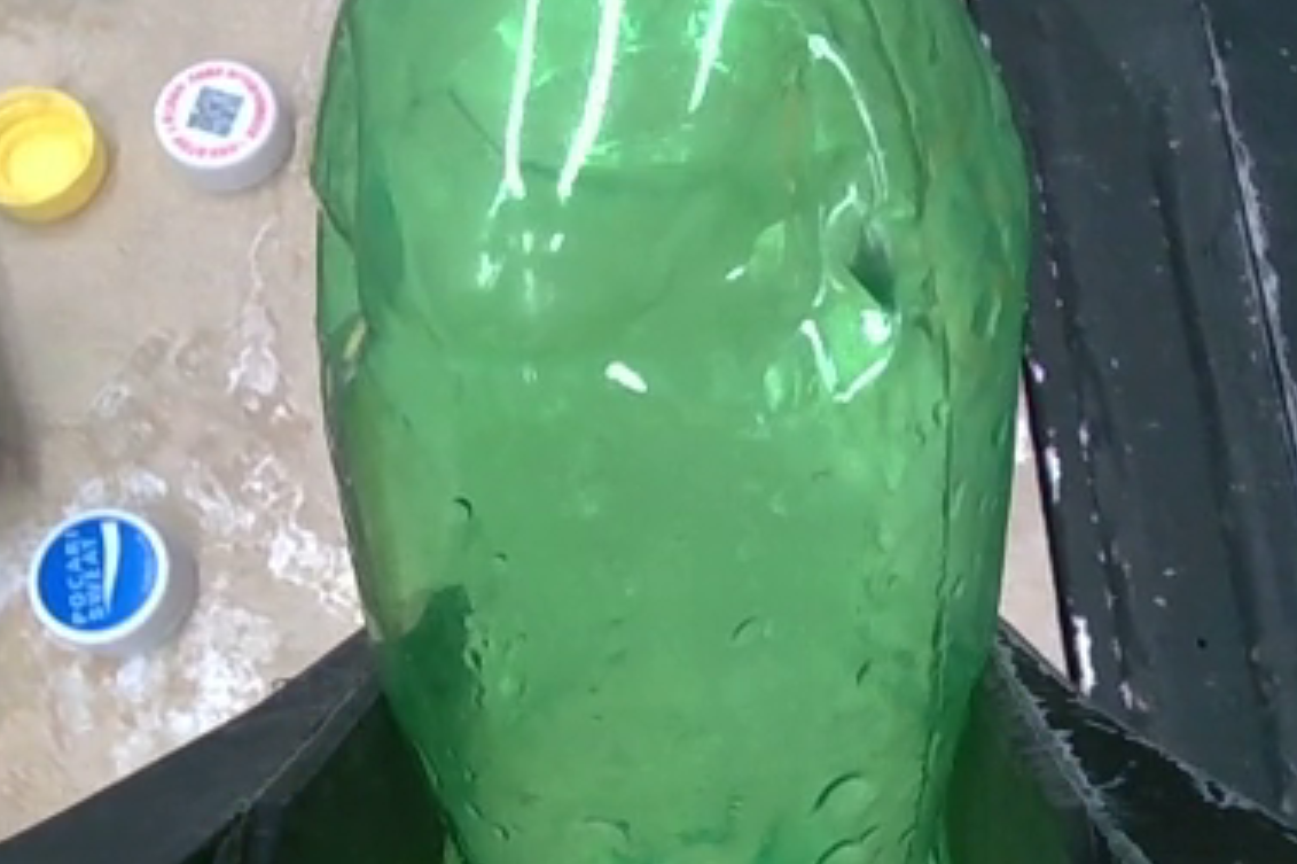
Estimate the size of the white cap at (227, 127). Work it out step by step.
True size ≈ 3.2 cm
Endpoints: (177, 77), (274, 174)
Size in the image = √((274 - 177)² + (174 - 77)²) = 137 px
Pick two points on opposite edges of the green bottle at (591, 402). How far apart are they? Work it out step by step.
True size ≈ 5.0 cm
Endpoints: (328, 402), (1013, 402)
Size in the image = 1013 - 328 = 685 px
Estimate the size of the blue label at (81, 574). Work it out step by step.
True size ≈ 2.5 cm
Endpoints: (39, 574), (159, 574)
Size in the image = 159 - 39 = 120 px
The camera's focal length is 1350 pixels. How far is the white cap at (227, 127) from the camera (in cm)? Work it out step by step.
Distance = focal length × true size / size in the image = 1350 × 3.2 / 137 = 31.5 cm
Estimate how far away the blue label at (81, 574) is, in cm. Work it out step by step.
Distance = focal length × true size / size in the image = 1350 × 2.5 / 120 = 28.1 cm
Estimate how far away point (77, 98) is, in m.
0.326
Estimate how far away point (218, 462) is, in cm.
30.3
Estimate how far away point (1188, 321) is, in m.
0.330
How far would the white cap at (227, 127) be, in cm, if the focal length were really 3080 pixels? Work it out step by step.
Distance = focal length × true size / size in the image = 3080 × 3.2 / 137 = 71.9 cm
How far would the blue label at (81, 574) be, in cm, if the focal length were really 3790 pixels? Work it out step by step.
Distance = focal length × true size / size in the image = 3790 × 2.5 / 120 = 79.0 cm
